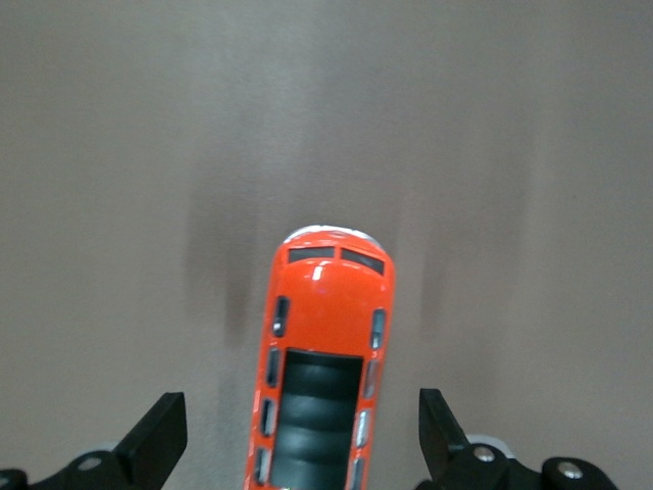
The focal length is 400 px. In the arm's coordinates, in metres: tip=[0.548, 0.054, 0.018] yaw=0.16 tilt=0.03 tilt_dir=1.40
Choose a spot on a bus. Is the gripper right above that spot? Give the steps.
Bus: pixel (321, 368)
Where the gripper would land: (304, 399)
Offset right in the picture ~ 0.008 m
Offset up in the picture ~ 0.020 m
Picture right, in the arm's axes = (cos(yaw), sin(yaw)) = (cos(0.16), sin(0.16)) = (0.987, 0.159)
Picture up, in the arm's axes = (-sin(yaw), cos(yaw)) = (-0.159, 0.987)
Move = offset right * picture right + offset up * picture up = 0.008 * (0.987, 0.159) + 0.020 * (-0.159, 0.987) = (0.005, 0.021) m
Goal = tip + move = (0.548, 0.054) + (0.005, 0.021) = (0.553, 0.075) m
Length of the move = sqrt(0.005**2 + 0.021**2) = 0.022 m
Lined up (within 0.02 m)? 0.022 >= 0.02, so no
